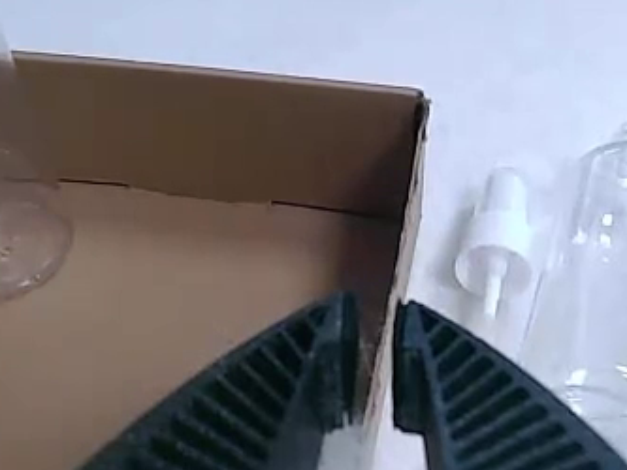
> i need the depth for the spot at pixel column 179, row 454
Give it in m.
The spot at pixel column 179, row 454 lies at roughly 0.10 m from the camera.
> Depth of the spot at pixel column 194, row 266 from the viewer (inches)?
The spot at pixel column 194, row 266 is at a depth of 11 in.
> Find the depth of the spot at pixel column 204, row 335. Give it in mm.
In camera coordinates, the spot at pixel column 204, row 335 has a depth of 260 mm.
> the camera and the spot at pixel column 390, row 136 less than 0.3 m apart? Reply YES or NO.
YES
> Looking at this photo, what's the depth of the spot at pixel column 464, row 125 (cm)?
The camera sees the spot at pixel column 464, row 125 at a depth of 32 cm.
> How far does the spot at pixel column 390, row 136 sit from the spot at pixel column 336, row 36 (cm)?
In the real scene, the spot at pixel column 336, row 36 and the spot at pixel column 390, row 136 are separated by 12 cm, point to point.
